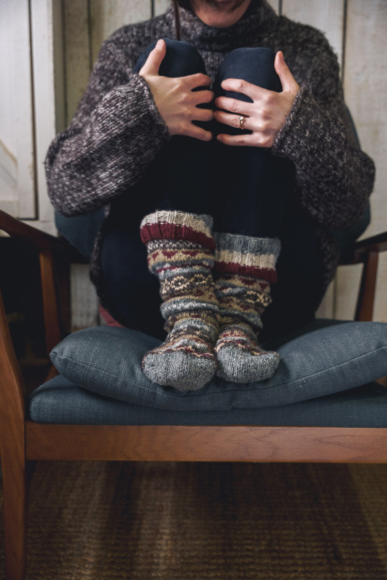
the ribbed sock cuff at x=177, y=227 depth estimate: 711 millimetres.
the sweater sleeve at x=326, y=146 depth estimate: 746 millimetres.
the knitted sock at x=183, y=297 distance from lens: 714 millimetres.
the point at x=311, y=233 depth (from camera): 858 millimetres.
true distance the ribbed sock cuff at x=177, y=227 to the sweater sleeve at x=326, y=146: 261 millimetres.
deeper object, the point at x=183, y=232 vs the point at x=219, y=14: The point at x=219, y=14.
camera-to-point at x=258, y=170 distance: 754 millimetres.
